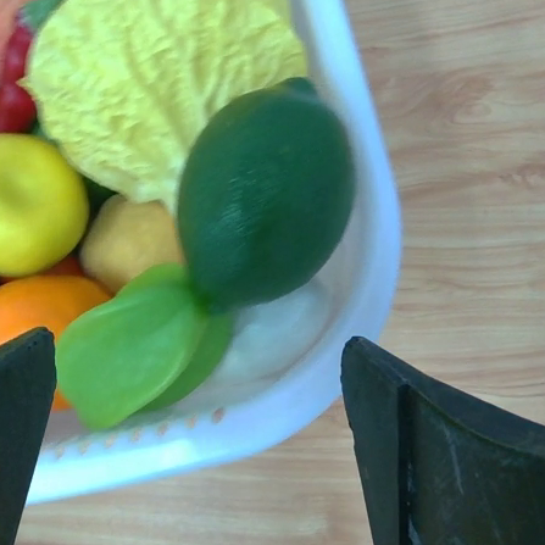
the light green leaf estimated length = 6.8 cm.
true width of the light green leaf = 4.3 cm.
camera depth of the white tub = 19.6 cm.
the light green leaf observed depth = 21.0 cm.
